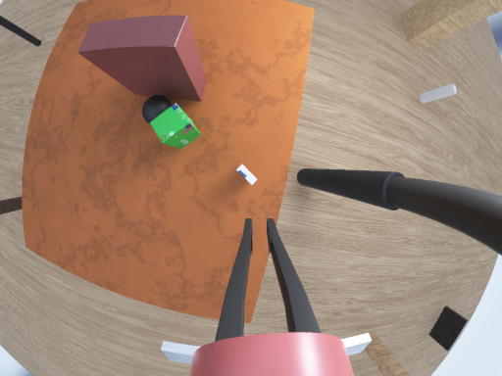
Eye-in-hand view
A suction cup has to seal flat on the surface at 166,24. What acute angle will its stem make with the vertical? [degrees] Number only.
0

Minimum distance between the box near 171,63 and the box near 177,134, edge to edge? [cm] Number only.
4

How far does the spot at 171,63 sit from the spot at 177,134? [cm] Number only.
10

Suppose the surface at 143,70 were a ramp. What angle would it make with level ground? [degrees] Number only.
90

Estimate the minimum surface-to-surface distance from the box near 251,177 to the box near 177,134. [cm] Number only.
9

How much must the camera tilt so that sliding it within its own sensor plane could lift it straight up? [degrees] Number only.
83

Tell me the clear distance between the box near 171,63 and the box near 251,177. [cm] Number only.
14

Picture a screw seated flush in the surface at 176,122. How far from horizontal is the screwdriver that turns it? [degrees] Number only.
89

